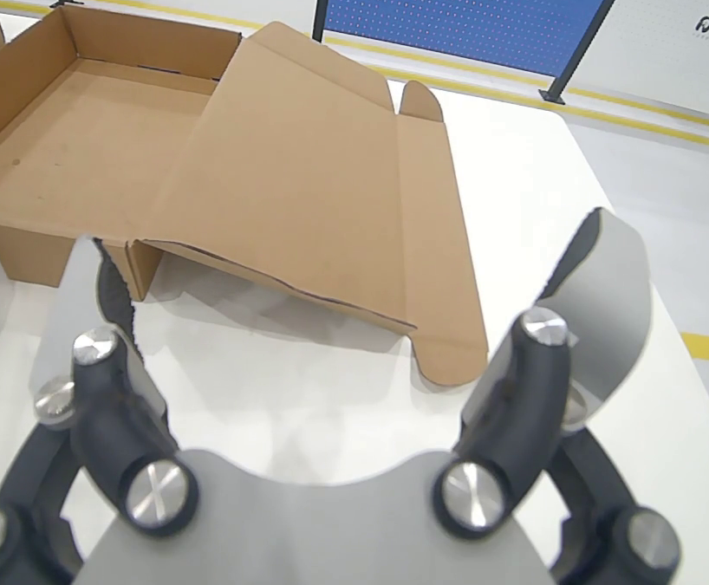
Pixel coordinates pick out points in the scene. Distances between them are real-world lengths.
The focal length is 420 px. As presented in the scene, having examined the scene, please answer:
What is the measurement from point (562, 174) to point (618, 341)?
1.577 feet

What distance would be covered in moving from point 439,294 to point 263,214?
0.158m

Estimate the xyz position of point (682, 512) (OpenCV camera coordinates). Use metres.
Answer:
(0.218, 0.146, 0.302)

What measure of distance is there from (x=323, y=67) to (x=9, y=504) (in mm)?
492

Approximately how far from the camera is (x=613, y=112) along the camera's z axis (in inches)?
93.53

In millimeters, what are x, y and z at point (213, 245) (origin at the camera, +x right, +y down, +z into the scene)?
(-90, -29, 262)

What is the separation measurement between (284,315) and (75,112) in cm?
32.4

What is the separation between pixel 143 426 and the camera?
0.075m

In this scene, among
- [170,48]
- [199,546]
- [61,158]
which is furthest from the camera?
[170,48]

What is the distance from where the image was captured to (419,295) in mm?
348

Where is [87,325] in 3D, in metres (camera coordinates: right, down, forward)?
(-0.057, 0.008, 0.087)

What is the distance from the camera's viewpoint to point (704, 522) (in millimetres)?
300

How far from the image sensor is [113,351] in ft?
0.268

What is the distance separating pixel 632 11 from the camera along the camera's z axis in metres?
1.983

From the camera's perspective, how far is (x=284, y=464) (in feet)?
0.872

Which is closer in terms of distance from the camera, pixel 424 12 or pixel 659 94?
pixel 424 12

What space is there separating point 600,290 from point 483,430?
4.0cm

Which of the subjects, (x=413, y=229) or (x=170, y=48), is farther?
(x=170, y=48)

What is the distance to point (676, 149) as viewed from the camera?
2.259 metres

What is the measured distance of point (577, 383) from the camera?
90 mm

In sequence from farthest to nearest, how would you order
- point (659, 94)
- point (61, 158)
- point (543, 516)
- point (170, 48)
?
1. point (659, 94)
2. point (170, 48)
3. point (61, 158)
4. point (543, 516)

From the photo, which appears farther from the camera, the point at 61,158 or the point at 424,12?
the point at 424,12

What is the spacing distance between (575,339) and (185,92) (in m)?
0.488
